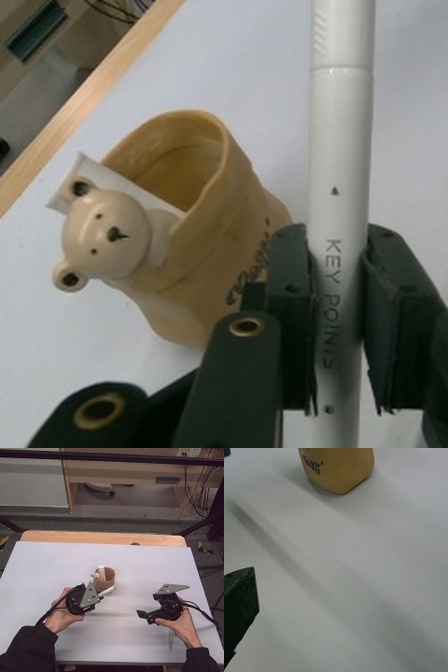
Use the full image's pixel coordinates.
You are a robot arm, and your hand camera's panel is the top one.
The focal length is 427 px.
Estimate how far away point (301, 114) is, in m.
0.27
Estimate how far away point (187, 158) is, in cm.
19.8
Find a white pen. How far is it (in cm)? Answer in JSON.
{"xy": [341, 185], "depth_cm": 8.3}
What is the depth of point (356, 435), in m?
0.10
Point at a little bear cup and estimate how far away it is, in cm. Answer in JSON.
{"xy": [185, 231], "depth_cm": 14.7}
